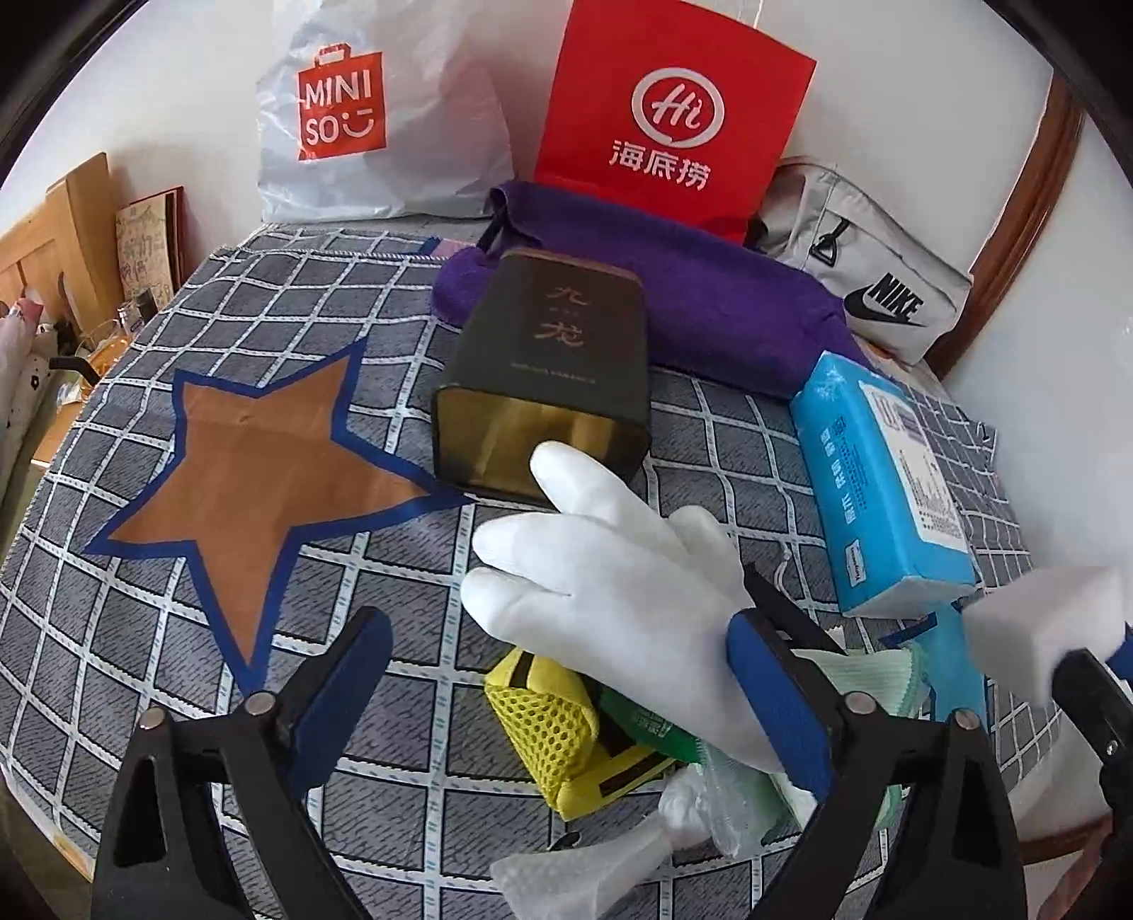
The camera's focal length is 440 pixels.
> Planning a pinch grasp on the dark tin at pixel (x=553, y=383): how wide is it? Use cm.
7.4 centimetres
> Is the blue tissue pack at pixel (x=886, y=489) nearer the camera than the white glove at pixel (x=610, y=581), or is it the reverse?
the white glove
